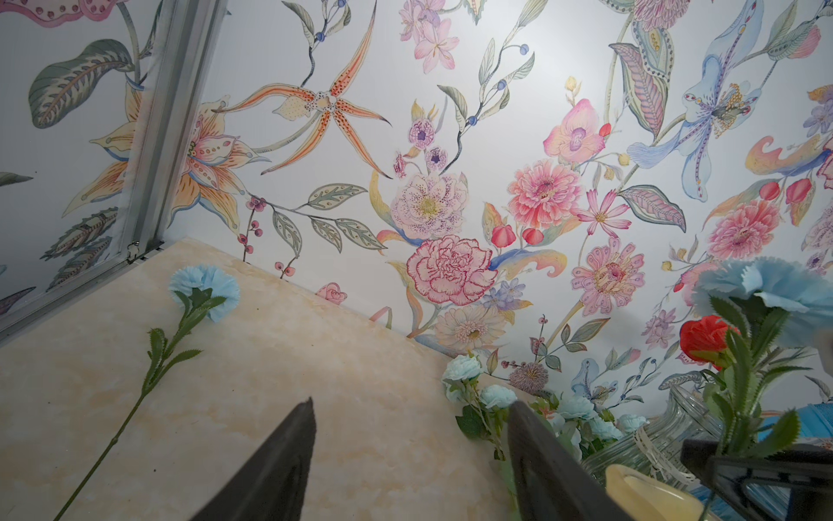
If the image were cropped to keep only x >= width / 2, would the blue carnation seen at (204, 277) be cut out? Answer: yes
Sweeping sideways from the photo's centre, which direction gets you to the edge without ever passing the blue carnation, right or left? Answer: right
